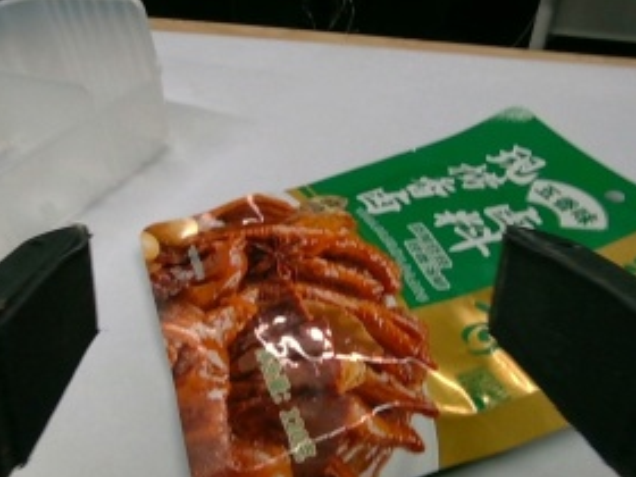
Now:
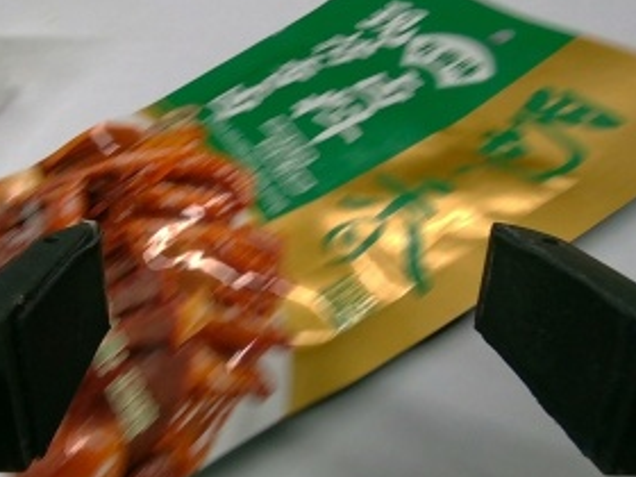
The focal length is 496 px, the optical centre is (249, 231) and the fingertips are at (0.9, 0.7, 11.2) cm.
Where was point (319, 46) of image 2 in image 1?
[452, 169]
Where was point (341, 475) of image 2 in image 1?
out of view
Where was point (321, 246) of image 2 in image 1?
[459, 338]
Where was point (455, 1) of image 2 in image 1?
[574, 157]
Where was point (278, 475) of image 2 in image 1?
out of view
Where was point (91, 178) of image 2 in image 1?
[252, 239]
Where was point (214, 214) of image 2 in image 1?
[369, 292]
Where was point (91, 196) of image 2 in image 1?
[252, 254]
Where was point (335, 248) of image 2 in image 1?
[471, 342]
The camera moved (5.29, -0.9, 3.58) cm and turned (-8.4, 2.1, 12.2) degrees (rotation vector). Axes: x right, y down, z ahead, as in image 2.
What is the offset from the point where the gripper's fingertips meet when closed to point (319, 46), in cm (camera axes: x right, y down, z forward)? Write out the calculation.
In image 1: (452, 169)
Lens distortion: small
With the camera's turn undone = (452, 169) rotated by (8.4, -2.1, -12.2) degrees = (412, 54)
Disparity in x = 412 - 319 = 93 px
Pixels from centre = 412 - 249 = 163 px
Depth = (focal length * move right - pixels from centre * move ahead) / disparity = (496 * 5.29 - 163 * 3.58) / 93 = (2623.84 - 583.54) / 93 = 2040.3 / 93 = 21.9 cm
Right of the camera = (x - centre x) * depth / focal length = (319 - 249) * 21.9 / 496 = 3.1 cm
Down from the camera = (y - centre y) * depth / focal length = (46 - 231) * 21.9 / 496 = -8.2 cm
Offset = (right, down, depth) - fingertips = (3.1, -8.2, 21.9) - (0.9, 0.7, 11.2) = (2.2, -8.9, 10.7) cm
Between the fingers? no
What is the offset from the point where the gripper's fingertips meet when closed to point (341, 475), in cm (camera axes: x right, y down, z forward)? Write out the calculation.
In image 1: out of view, so can't triangulate
Depth ~ 12.1 cm
Right of the camera = (x - centre x) * depth / focal length = (341 - 249) * 12.1 / 496 = 2.2 cm
Down from the camera = (y - centre y) * depth / focal length = (475 - 231) * 12.1 / 496 = 6.0 cm
Offset = (right, down, depth) - fingertips = (2.2, 6.0, 12.1) - (0.9, 0.7, 11.2) = (1.3, 5.3, 0.9) cm
Between the fingers? no
